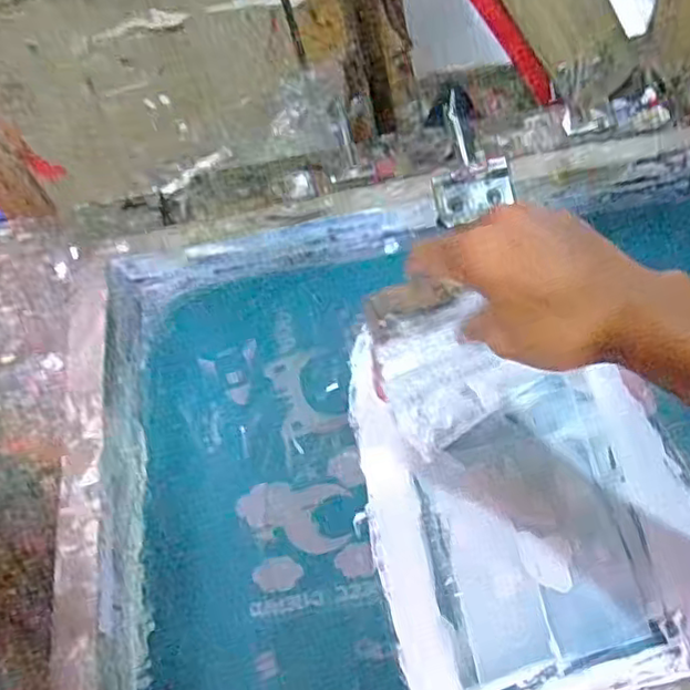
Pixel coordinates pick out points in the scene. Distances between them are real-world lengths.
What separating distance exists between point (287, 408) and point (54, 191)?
38.7cm

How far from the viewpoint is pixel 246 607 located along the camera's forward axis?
1.460ft

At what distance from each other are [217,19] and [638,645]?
58.8 centimetres

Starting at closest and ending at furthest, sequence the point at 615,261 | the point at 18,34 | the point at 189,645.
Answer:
the point at 615,261 → the point at 189,645 → the point at 18,34

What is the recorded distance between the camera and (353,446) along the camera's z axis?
1.640ft

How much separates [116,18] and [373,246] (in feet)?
0.872

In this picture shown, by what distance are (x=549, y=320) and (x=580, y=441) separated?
171 mm

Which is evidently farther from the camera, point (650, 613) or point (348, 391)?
point (348, 391)

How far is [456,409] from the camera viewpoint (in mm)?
486

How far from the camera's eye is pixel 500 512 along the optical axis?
1.459 feet

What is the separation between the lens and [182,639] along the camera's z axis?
0.440 m

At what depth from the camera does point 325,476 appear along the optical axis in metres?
0.491

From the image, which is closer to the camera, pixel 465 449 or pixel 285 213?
pixel 465 449

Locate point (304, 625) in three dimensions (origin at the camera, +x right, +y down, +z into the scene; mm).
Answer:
(-25, 181, 430)

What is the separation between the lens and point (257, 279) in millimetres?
615

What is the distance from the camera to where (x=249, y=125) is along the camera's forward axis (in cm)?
71.6

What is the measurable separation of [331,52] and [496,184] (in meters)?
0.212

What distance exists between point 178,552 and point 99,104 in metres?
0.424

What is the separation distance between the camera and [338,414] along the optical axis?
20.42 inches

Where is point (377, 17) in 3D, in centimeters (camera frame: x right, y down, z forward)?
(4.0, -29.5, 70.9)

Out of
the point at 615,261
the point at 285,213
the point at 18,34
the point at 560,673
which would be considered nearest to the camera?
the point at 615,261

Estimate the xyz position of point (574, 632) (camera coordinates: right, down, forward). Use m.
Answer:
(0.141, 0.179, 0.387)

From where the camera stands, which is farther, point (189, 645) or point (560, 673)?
point (189, 645)
